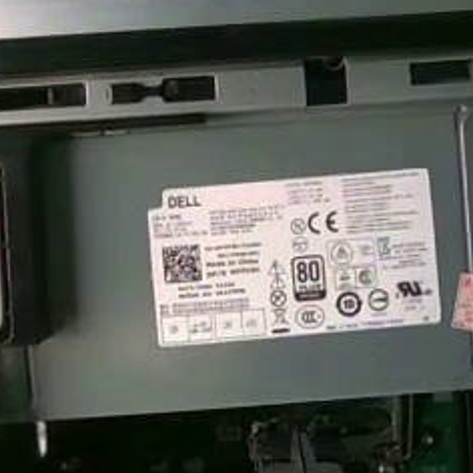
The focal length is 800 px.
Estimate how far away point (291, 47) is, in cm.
20.5
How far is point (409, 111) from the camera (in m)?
0.216
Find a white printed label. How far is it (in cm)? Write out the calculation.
Position in the image: (293, 257)
Edges: (153, 270), (433, 245)
Span in pixels = √((433 − 153)² + (270 − 245)²) = 281 px
Physical span ≈ 7.6 cm
Depth = focal length × physical span / span in pixels = 800 × 7.6 / 281 = 21.6 cm
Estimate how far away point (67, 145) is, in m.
0.213
